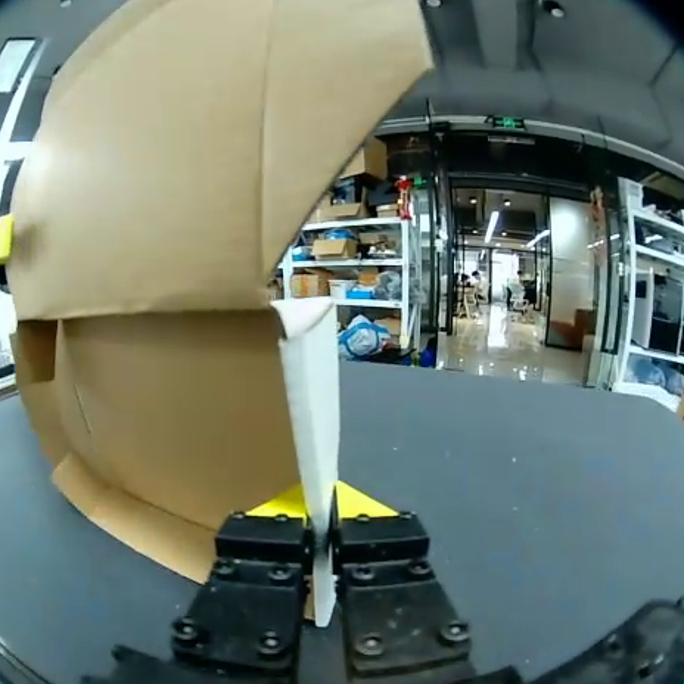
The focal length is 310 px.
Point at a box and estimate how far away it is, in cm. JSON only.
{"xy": [326, 246], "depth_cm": 261.4}
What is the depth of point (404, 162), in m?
3.01
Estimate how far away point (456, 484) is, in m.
0.23
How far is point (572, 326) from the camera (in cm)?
370.3
